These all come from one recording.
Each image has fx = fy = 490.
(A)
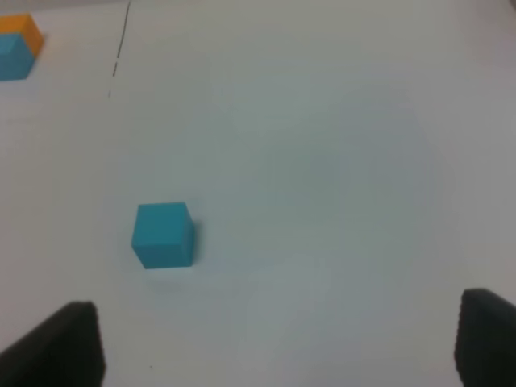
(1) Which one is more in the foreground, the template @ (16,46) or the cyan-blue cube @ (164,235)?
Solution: cyan-blue cube
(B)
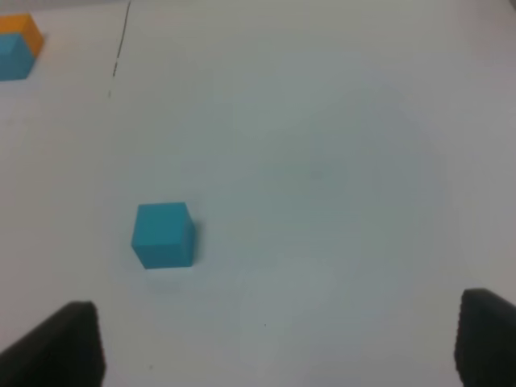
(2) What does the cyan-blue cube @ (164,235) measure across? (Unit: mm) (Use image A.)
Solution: 54
